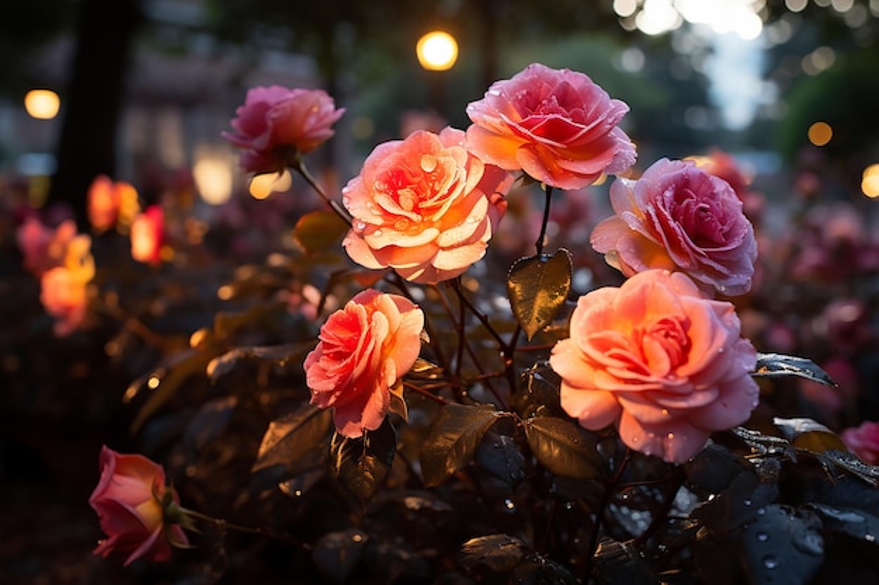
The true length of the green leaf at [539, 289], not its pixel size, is 4.2 cm.
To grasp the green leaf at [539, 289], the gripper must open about 3.0 cm.
